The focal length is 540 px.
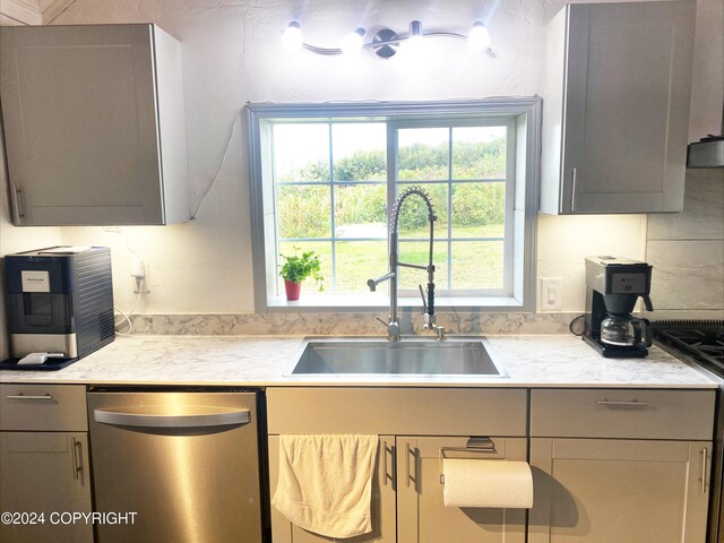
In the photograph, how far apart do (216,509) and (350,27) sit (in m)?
1.91

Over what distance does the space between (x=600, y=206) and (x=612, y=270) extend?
0.80 feet

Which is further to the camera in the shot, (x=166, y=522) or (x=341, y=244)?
(x=341, y=244)

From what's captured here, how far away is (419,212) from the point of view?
8.26 ft

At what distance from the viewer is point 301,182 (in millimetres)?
2529

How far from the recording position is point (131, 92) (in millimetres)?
2012

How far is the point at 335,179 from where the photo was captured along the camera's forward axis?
2523 mm

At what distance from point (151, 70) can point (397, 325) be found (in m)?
1.35

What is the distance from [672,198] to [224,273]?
1807 millimetres

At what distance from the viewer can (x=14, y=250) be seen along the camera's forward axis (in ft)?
6.95

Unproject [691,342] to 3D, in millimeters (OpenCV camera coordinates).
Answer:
(1291, 277, 2131)

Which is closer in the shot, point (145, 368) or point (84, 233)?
point (145, 368)

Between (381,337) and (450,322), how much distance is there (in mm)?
307

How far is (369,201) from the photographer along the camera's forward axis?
2.53 meters

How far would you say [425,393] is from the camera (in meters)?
1.83

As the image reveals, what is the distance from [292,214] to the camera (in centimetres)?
256

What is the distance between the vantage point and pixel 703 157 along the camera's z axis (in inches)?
77.2

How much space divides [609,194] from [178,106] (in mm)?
1715

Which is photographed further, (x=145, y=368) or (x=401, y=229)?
(x=401, y=229)

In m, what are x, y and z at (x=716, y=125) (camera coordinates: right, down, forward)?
(1.42, -0.59, 2.18)

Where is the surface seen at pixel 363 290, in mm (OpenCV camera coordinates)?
(8, 89, 2596)
